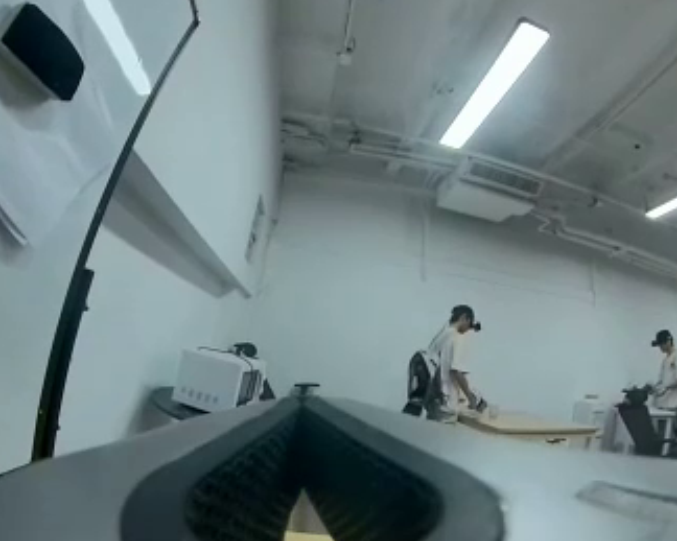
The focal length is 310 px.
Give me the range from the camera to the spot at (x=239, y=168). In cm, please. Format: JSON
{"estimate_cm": 172}
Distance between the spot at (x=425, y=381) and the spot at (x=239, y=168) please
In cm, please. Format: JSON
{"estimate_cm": 215}
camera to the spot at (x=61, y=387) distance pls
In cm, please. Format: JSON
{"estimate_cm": 36}
